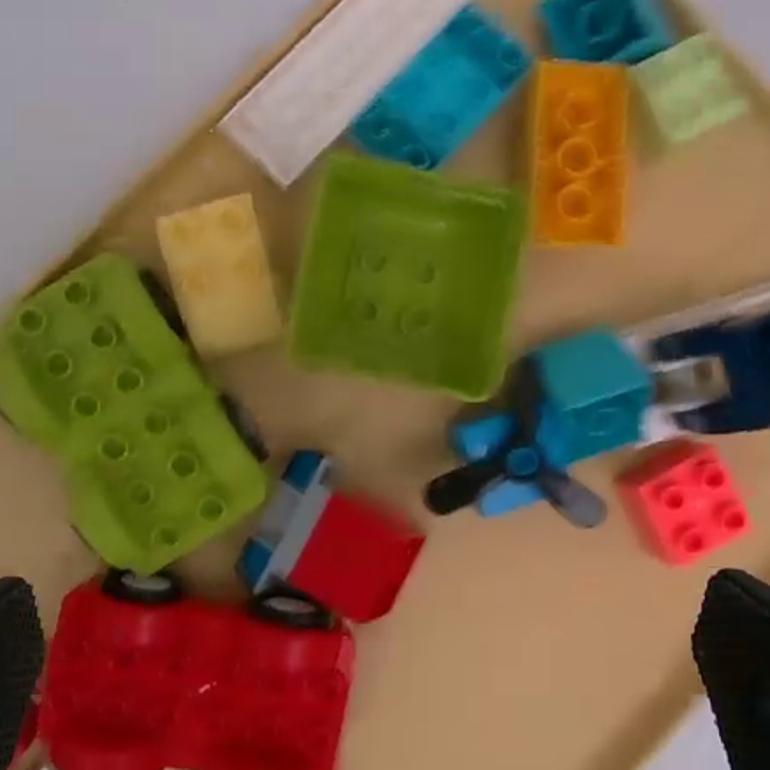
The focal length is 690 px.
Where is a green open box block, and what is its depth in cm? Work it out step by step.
Position in the image: (406, 269)
Edges: (300, 254), (512, 299)
Size in pixels = √((512 − 300)² + (299 − 254)²) = 217 px
Physical size ≈ 6.5 cm
Depth = focal length × physical size ÷ size in pixels = 690 × 6.5 ÷ 217 = 20.7 cm
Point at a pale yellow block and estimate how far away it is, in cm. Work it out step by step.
Position in the image: (220, 273)
Edges: (200, 204), (242, 351)
Size in pixels = √((242 − 200)² + (351 − 204)²) = 153 px
Physical size ≈ 5.1 cm
Depth = focal length × physical size ÷ size in pixels = 690 × 5.1 ÷ 153 = 23.0 cm
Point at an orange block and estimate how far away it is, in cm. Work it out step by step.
Position in the image: (577, 155)
Edges: (577, 62), (577, 245)
Size in pixels = 245 − 62 = 183 px
Physical size ≈ 6.4 cm
Depth = focal length × physical size ÷ size in pixels = 690 × 6.4 ÷ 183 = 24.1 cm
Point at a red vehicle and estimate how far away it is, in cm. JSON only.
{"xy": [203, 684], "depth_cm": 21.5}
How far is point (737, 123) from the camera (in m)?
0.26
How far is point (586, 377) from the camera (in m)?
0.23
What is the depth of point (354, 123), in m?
0.24
